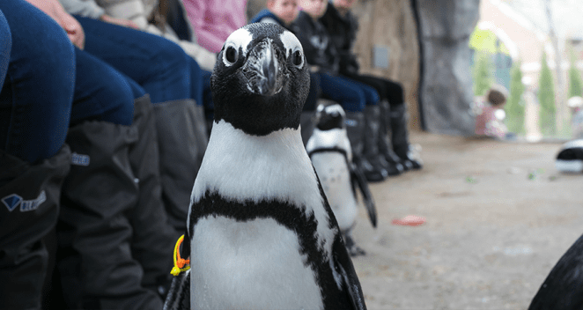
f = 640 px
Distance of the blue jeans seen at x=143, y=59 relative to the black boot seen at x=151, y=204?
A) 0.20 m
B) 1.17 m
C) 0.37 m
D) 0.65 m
C) 0.37 m
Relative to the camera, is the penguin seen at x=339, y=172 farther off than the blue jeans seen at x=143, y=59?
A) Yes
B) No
A) Yes
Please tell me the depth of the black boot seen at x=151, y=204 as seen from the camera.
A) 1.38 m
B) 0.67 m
A) 1.38 m
